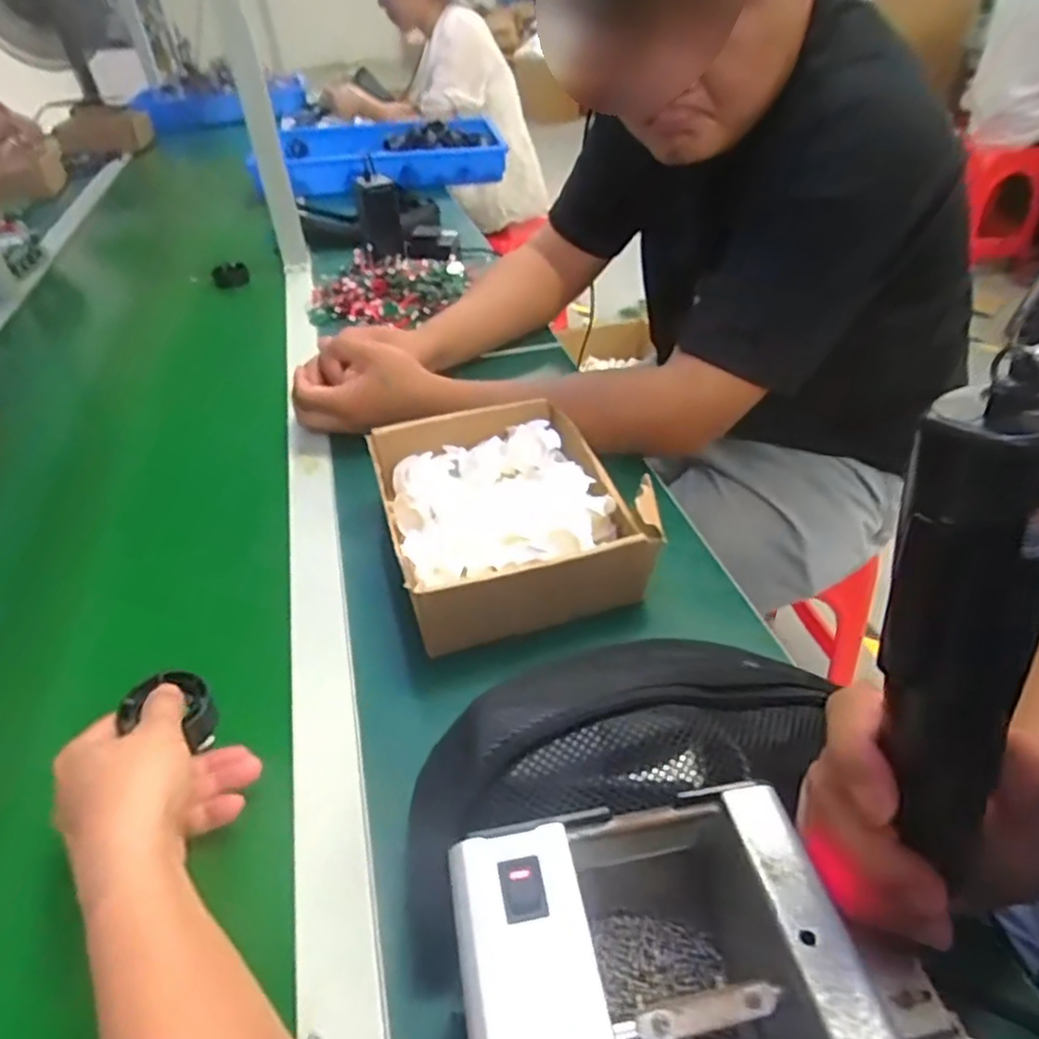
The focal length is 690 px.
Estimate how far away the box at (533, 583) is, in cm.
56.9
